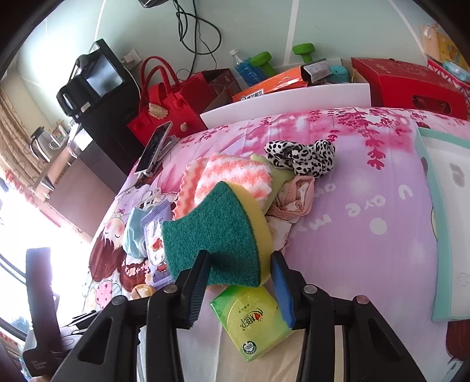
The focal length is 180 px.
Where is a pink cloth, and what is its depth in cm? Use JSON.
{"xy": [293, 202], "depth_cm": 16.7}
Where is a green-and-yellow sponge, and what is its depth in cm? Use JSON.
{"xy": [227, 226], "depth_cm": 11.3}
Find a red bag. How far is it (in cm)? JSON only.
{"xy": [185, 100], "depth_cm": 38.5}
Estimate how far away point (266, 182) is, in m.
0.144
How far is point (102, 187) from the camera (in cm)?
75.4
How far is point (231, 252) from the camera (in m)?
0.113
